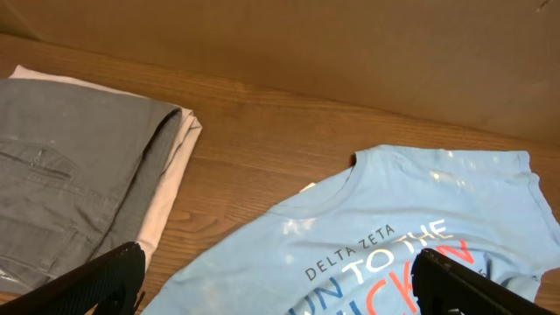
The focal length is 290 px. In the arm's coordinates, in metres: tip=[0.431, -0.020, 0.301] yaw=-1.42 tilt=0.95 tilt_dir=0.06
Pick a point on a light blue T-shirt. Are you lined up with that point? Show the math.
Light blue T-shirt: pixel (318, 261)
Spot straight below the gripper: (249, 295)
Error right in the image ≈ 0.092 m
Error up in the image ≈ 0.045 m
Image right, in the arm's axes = (cos(yaw), sin(yaw)) = (cos(-1.42), sin(-1.42)) = (0.150, -0.989)
Image up, in the arm's axes = (-sin(yaw), cos(yaw)) = (0.989, 0.150)
Move = error right * image right + error up * image up = 0.092 * (0.150, -0.989) + 0.045 * (0.989, 0.150) = (0.058, -0.084) m
Target = tip + move = (0.431, -0.020) + (0.058, -0.084) = (0.489, -0.104) m
Distance to move = sqrt(0.058^2 + (-0.084)^2) = 0.102 m
Lined up (within 0.02 m)? 0.102 >= 0.02, so no
